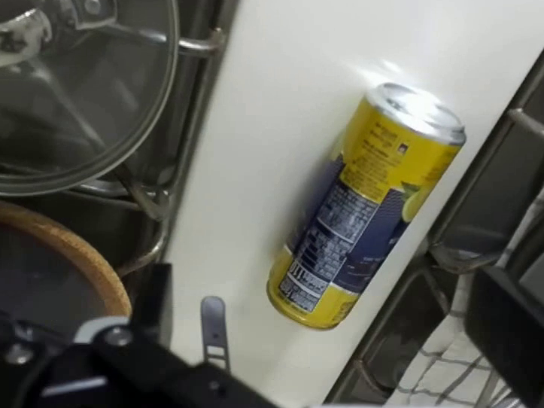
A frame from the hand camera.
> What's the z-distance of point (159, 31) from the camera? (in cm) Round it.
Point (159, 31) sits about 25 centimeters away.
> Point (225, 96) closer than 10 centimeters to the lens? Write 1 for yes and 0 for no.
0
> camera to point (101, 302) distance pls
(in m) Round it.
Estimated at 0.28 meters.
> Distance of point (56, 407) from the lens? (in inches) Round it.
It's about 4 inches away.
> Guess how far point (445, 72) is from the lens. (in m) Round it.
That's 0.32 meters.
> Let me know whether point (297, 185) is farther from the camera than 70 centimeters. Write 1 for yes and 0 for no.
0
